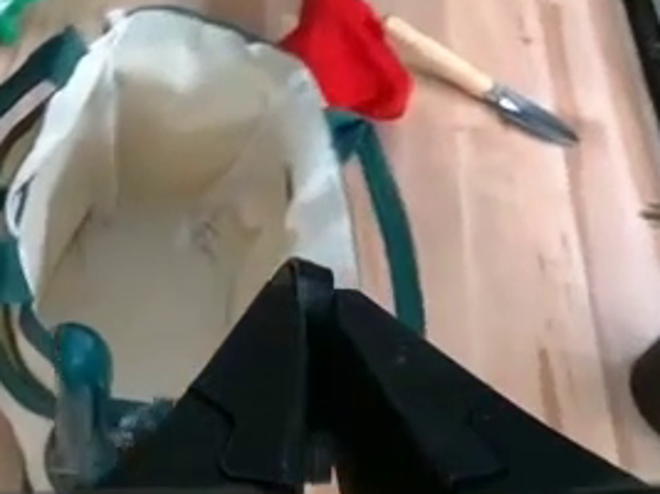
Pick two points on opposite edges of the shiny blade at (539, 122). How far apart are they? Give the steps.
Physical size ≈ 7.6 cm
Opposite edges: (487, 91), (572, 142)
Size in pixels = √((572 − 487)² + (142 − 91)²) = 99 px
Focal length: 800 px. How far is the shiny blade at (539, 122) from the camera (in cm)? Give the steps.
Depth = focal length × physical size / size in pixels = 800 × 7.6 / 99 = 61.4 cm
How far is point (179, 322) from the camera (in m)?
0.410
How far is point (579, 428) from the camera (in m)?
0.463
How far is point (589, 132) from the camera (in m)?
0.627
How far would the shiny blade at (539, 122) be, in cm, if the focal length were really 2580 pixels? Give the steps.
Depth = focal length × physical size / size in pixels = 2580 × 7.6 / 99 = 198.1 cm
